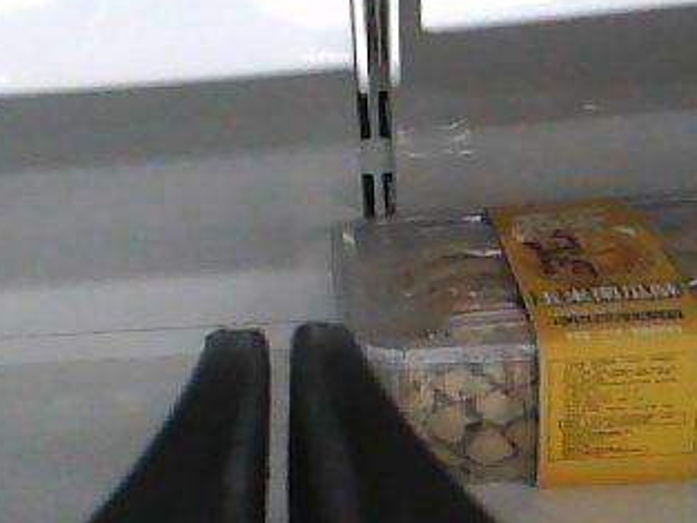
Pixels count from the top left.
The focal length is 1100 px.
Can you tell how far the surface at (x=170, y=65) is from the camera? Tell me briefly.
Estimated at 0.25m.
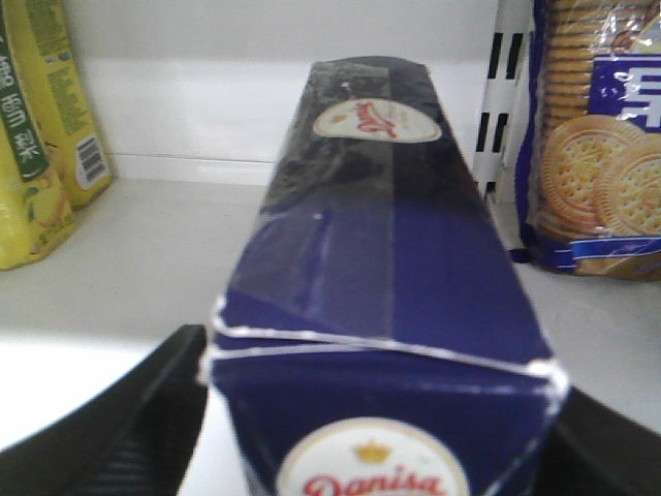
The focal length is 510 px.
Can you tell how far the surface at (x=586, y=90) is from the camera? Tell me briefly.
Estimated at 0.24m.
